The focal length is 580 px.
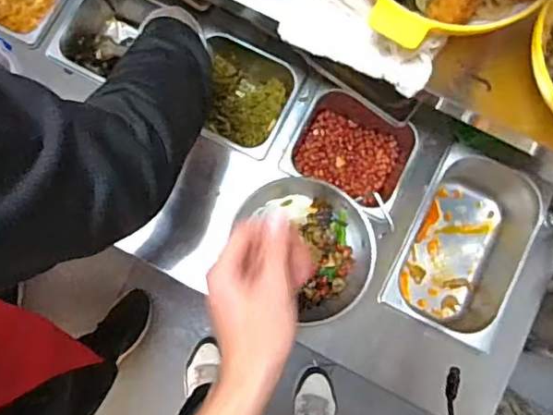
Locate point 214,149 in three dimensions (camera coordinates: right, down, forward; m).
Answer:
(-0.091, -0.085, 0.845)

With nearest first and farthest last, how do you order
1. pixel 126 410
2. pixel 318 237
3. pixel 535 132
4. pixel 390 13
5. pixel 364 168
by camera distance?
1. pixel 390 13
2. pixel 535 132
3. pixel 318 237
4. pixel 364 168
5. pixel 126 410

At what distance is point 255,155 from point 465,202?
1.130 ft

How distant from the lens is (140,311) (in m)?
1.488

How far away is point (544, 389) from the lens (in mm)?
1526

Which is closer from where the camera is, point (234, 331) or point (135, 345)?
point (234, 331)

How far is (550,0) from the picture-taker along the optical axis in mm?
603

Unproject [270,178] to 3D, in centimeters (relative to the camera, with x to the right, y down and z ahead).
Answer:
(-0.9, -4.1, 83.9)

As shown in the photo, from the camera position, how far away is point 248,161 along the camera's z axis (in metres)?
0.842

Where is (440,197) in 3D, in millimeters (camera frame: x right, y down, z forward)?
(253, -16, 947)

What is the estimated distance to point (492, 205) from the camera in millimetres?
925

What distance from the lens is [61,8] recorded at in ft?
2.767

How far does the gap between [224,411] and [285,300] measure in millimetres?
97

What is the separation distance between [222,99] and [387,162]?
26.7cm

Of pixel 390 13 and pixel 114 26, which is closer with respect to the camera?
pixel 390 13

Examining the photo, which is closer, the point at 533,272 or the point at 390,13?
the point at 390,13

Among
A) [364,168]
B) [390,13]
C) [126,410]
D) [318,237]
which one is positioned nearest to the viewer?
[390,13]

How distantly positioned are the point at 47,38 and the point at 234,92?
0.295m

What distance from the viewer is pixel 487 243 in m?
0.921

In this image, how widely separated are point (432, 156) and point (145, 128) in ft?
1.729

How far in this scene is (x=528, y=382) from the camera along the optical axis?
1.538 meters

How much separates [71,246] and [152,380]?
1221mm

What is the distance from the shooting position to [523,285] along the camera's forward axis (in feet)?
2.729
